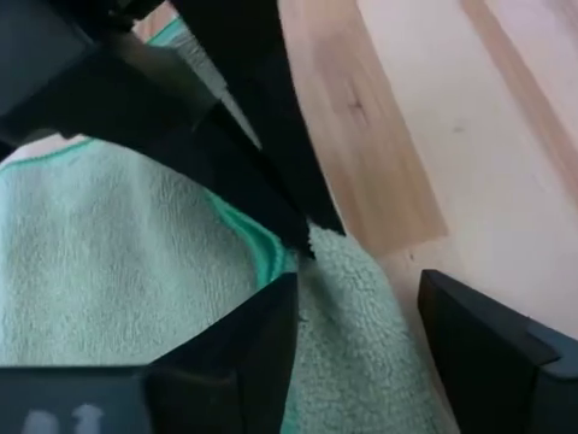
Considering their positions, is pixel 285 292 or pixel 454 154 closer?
pixel 285 292

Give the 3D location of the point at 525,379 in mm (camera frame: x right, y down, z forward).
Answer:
(37, 25, 57)

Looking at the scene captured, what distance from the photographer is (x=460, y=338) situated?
7.8 centimetres

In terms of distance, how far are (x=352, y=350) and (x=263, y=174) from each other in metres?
0.053

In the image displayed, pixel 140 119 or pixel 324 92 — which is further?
pixel 324 92

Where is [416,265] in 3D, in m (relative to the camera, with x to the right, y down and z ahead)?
(0.037, 0.014, 0.111)

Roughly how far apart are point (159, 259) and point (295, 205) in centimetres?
6.3

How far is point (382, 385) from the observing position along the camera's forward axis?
0.100 meters

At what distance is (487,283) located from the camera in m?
0.102

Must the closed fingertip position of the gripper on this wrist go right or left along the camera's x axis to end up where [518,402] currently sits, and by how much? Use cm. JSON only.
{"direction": "right", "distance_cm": 1.7}

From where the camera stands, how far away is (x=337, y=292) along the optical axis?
113 mm

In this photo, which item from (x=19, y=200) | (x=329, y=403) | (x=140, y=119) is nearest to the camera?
(x=140, y=119)

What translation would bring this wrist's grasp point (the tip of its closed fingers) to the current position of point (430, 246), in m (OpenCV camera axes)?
(0.022, -0.012, 0.003)

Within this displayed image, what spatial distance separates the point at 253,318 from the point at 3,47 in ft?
0.217

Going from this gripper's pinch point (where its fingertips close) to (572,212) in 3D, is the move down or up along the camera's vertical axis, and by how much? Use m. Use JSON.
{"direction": "up", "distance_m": 0.021}

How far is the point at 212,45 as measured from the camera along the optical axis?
81 millimetres

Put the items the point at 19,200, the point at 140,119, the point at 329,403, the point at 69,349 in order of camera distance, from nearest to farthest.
the point at 140,119 < the point at 329,403 < the point at 69,349 < the point at 19,200

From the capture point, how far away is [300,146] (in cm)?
9.8

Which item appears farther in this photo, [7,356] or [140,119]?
[7,356]

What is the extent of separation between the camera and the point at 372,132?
0.134 meters

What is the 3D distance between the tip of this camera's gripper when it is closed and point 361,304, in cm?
0.5

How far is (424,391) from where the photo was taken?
9.7cm

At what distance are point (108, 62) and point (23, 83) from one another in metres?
0.016

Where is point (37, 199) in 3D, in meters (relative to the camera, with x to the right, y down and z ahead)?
(-0.110, -0.008, 0.181)

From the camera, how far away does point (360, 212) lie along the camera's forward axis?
0.124 meters

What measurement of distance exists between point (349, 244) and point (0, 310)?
142mm

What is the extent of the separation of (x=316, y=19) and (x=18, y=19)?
123mm
